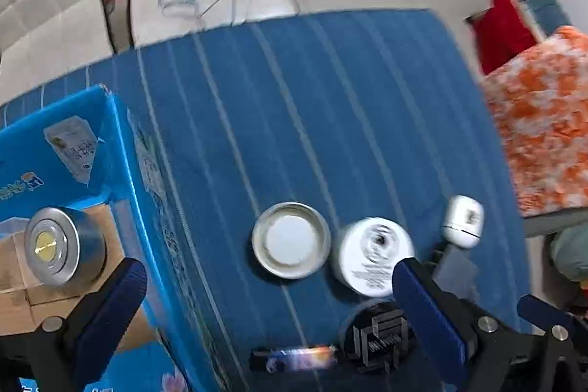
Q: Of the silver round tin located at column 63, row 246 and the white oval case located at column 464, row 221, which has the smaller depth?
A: silver round tin
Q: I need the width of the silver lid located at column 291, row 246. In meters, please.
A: 0.066
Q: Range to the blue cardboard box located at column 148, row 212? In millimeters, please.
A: 165
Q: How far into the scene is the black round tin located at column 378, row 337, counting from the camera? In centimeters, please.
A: 22.3
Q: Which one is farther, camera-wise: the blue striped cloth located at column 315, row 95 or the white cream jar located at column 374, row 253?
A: blue striped cloth
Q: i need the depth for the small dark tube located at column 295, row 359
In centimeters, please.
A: 23.3
